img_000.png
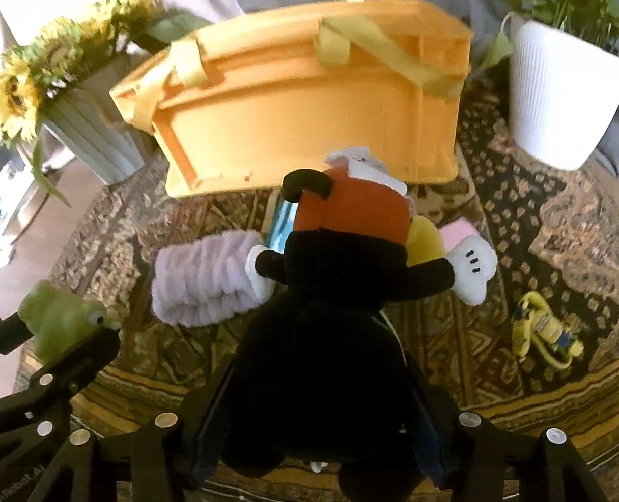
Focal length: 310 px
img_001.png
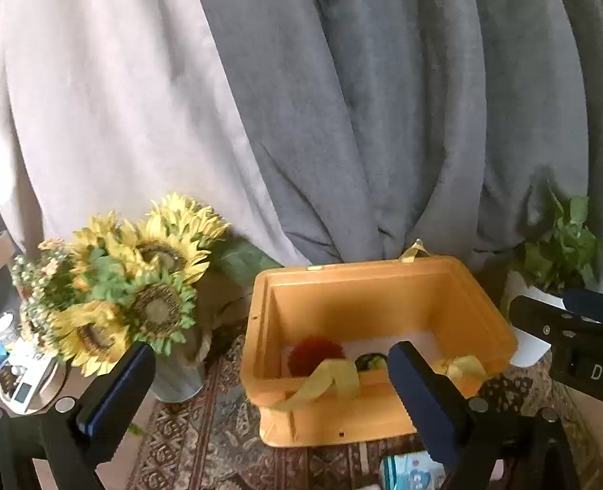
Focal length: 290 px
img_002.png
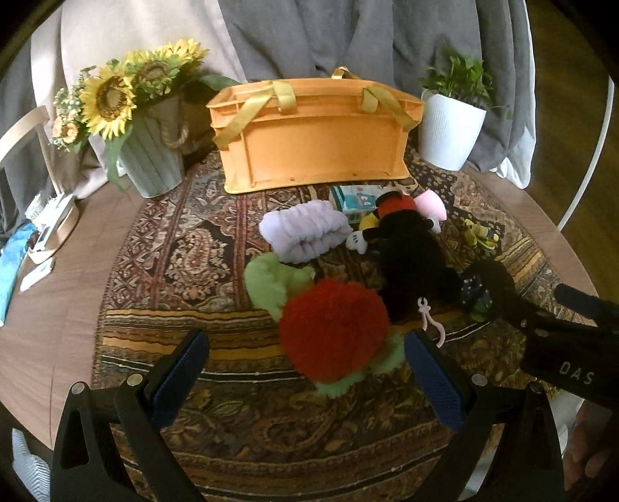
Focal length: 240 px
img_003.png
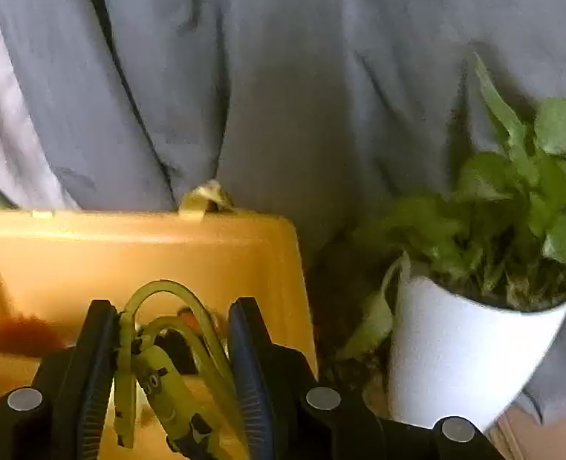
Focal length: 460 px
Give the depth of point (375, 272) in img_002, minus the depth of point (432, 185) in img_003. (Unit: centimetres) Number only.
-18.8

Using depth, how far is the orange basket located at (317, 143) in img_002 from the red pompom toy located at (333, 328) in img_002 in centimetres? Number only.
25.3

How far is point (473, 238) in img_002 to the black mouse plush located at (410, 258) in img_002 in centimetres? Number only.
13.9

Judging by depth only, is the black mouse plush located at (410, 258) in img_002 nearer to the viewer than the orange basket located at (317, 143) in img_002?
yes

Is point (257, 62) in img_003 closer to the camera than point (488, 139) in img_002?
yes

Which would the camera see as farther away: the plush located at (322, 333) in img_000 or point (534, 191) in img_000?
point (534, 191) in img_000

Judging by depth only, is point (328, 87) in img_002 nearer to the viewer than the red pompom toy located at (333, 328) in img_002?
no

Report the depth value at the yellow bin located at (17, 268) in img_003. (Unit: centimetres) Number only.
36.7

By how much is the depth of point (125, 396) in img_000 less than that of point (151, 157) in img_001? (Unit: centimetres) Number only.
15.7

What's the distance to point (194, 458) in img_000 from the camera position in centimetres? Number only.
6.1

